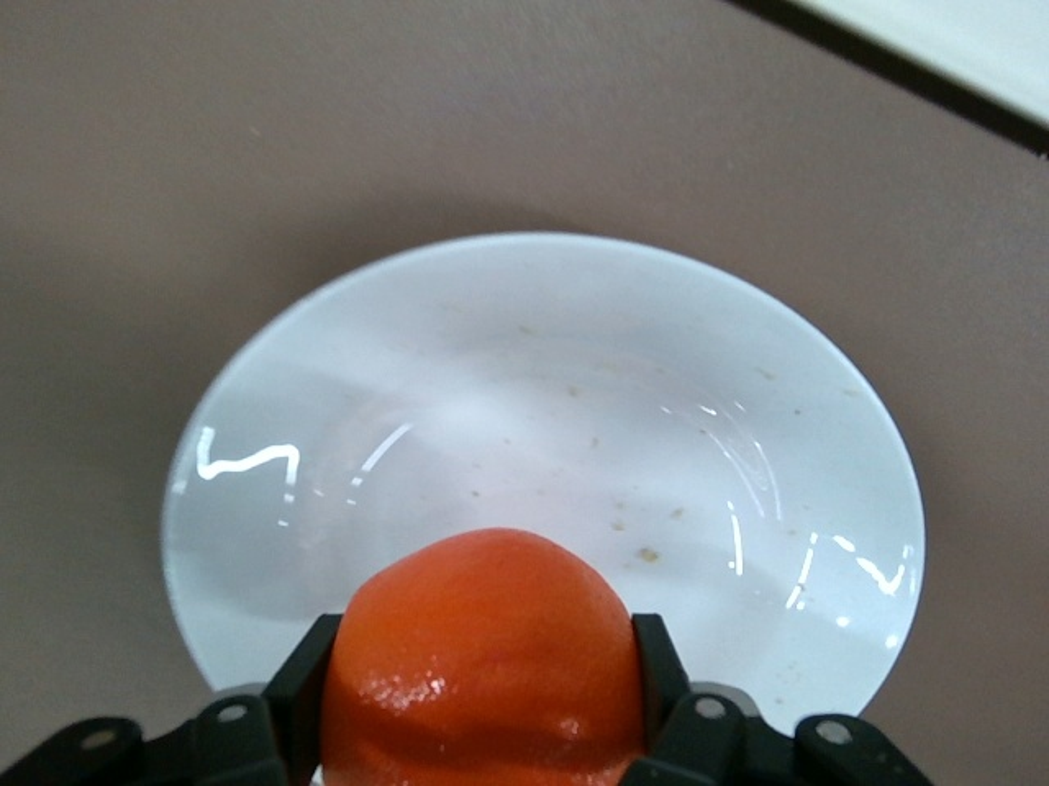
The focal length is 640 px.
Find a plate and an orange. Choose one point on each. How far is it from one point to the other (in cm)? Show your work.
Plate: at (607, 397), depth ≈ 19.5 cm
Orange: at (485, 667), depth ≈ 11.6 cm
Gap in the image plane ≈ 5.9 cm
Depth gap = 19.5 - 11.6 = 7.9 cm
Straight-line distance = sqrt(gap in the image plane^2 + depth gap^2) = sqrt(5.9^2 + 7.9^2) = 9.9 cm
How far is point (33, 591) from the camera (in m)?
0.24
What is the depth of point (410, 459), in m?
0.20
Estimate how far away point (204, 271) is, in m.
0.19
